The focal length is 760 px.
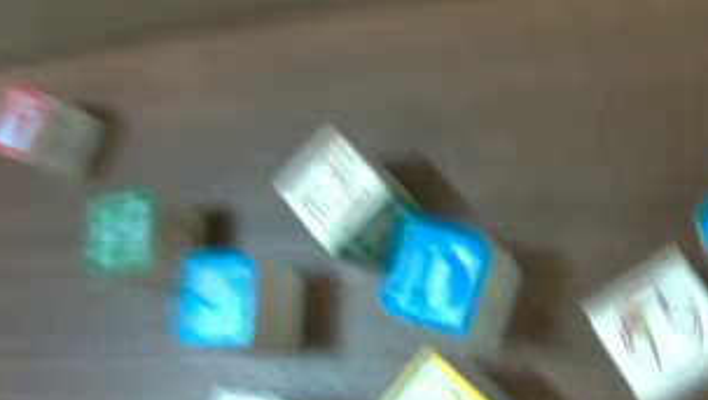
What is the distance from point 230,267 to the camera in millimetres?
264

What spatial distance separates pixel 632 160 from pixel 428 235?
0.234 feet

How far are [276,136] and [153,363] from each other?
10.2 cm

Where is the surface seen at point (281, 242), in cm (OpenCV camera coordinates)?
(-2.7, 1.6, 29.5)

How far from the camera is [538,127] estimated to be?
257 millimetres

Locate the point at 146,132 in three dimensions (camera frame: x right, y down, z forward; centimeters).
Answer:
(-9.2, -3.1, 35.1)

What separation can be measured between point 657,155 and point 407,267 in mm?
88

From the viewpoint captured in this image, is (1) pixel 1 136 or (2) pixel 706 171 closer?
(2) pixel 706 171

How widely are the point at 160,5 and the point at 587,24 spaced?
19.0cm

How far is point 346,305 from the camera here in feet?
0.898

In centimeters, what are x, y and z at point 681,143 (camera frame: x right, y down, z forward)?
(10.5, -1.8, 23.2)

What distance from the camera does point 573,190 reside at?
0.802 ft

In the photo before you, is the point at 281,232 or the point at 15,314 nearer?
the point at 281,232

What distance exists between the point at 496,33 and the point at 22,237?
0.238 meters

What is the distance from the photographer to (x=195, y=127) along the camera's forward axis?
33.3cm

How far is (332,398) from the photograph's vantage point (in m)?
0.265

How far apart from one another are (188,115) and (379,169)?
0.118m

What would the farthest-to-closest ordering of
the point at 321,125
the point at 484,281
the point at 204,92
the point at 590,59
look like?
the point at 204,92 > the point at 321,125 > the point at 590,59 > the point at 484,281

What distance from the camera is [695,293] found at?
0.628ft

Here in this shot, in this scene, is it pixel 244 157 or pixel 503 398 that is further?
pixel 244 157

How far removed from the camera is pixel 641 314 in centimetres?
19.5

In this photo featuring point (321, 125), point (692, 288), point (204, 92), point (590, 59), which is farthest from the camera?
point (204, 92)

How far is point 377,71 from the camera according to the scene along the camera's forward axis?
29.6 centimetres
